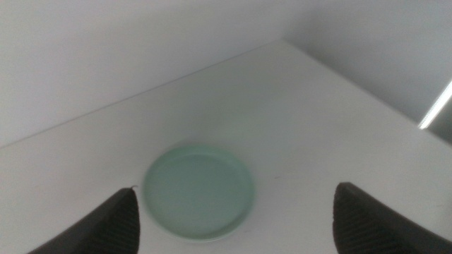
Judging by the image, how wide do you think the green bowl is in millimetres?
192 mm

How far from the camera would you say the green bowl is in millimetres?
556 mm

